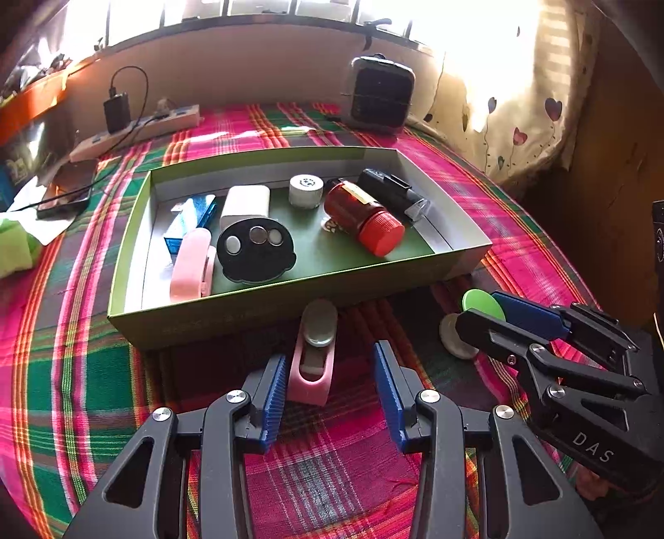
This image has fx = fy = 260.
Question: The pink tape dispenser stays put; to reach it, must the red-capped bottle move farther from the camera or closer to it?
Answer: closer

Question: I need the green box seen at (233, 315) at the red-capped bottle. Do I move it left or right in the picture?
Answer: right

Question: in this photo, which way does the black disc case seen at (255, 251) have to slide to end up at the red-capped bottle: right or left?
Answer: right

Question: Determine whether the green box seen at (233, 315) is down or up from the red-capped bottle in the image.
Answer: down

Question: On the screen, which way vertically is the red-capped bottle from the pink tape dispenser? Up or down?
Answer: up

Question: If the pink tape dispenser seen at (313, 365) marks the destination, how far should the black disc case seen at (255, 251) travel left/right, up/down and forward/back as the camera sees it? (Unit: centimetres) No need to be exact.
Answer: 4 to the right, then 5 down, then 3 back

